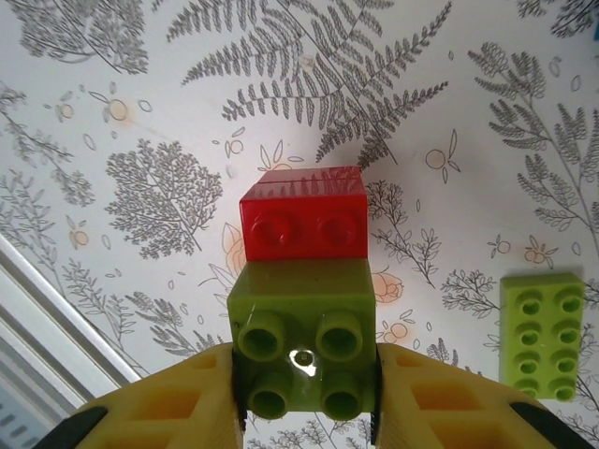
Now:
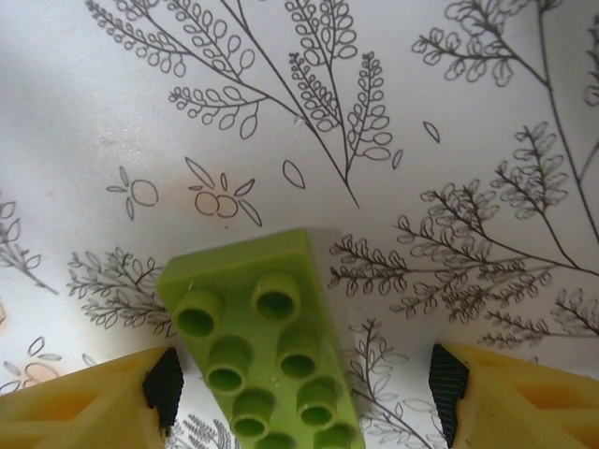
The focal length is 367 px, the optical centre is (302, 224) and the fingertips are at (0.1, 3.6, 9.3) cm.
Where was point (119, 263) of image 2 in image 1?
[474, 277]
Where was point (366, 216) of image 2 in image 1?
out of view
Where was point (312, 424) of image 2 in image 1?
[562, 371]
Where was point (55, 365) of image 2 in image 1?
[409, 326]
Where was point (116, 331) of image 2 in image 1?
[453, 311]
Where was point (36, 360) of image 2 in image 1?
[400, 322]
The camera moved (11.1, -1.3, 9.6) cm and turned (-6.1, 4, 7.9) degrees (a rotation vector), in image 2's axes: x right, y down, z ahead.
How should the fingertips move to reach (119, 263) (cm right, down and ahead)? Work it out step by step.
Same point in image 1: (474, 277)
Lens distortion: small
Corrected for the turn = (474, 277) rotated by (6.1, -4, -7.9) degrees = (446, 215)
Disparity in x = 446 - 119 = 327 px
Pixels from centre = 446 - 302 = 144 px
Depth = (focal length * move right - pixels from centre * move ahead) / disparity = (367 * 11.1 - 144 * 9.6) / 327 = (4073.7 - 1382.4) / 327 = 2691.3 / 327 = 8.2 cm
Right of the camera = (x - centre x) * depth / focal length = (119 - 302) * 8.2 / 367 = -4.1 cm
Down from the camera = (y - centre y) * depth / focal length = (263 - 224) * 8.2 / 367 = 0.9 cm
Offset = (right, down, depth) - fingertips = (-4.1, 0.9, 8.2) - (0.1, 3.6, 9.3) = (-4.2, -2.7, -1.1) cm
If I closed now, would that point be between the fingertips? no
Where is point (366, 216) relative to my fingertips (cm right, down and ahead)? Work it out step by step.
Same point in image 1: out of view, so can't triangulate
Depth by eye ~ 7.6 cm
Right of the camera = (x - centre x) * depth / focal length = (366 - 302) * 7.6 / 367 = 1.3 cm
Down from the camera = (y - centre y) * depth / focal length = (216 - 224) * 7.6 / 367 = -0.2 cm
Offset = (right, down, depth) - fingertips = (1.3, -0.2, 7.6) - (0.1, 3.6, 9.3) = (1.2, -3.8, -1.7) cm
If I closed now, would that point be between the fingertips? no
